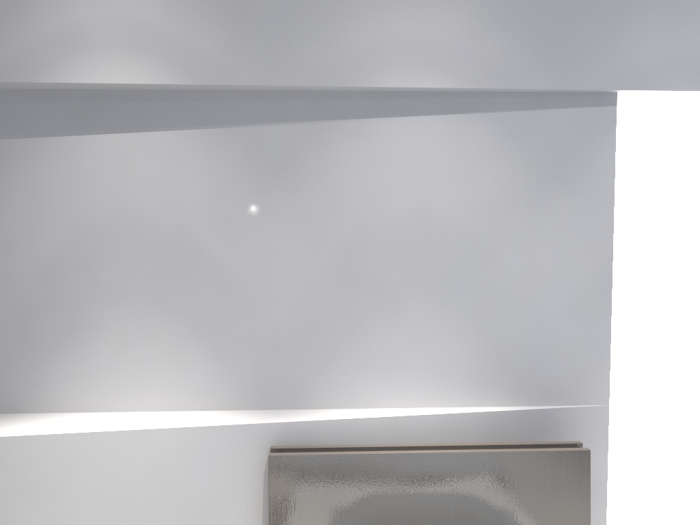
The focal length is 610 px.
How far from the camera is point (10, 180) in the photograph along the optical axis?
2.04 meters

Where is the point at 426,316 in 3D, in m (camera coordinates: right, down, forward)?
(0.27, 0.19, 2.12)

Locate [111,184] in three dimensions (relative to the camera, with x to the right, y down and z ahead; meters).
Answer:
(-0.81, -0.26, 2.05)

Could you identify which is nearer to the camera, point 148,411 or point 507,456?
point 507,456

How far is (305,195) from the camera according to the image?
2.08 meters

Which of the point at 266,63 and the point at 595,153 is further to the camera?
the point at 595,153

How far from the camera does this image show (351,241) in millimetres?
2093

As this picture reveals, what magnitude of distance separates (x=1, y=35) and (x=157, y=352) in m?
1.13

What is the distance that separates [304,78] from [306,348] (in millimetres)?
911

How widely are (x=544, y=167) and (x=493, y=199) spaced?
209 millimetres

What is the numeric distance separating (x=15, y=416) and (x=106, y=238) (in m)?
0.68

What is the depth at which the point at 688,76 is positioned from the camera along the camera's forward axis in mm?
2077

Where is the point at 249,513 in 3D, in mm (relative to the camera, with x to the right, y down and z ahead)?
(-329, 822, 1990)

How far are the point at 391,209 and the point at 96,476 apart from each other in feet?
4.22

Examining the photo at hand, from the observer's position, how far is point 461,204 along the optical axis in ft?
6.88

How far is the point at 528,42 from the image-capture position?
2.03m

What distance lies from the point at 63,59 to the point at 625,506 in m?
3.43

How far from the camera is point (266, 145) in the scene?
2.06 meters

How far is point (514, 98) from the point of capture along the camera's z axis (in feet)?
6.83

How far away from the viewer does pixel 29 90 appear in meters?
2.02

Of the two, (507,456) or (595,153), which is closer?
(507,456)
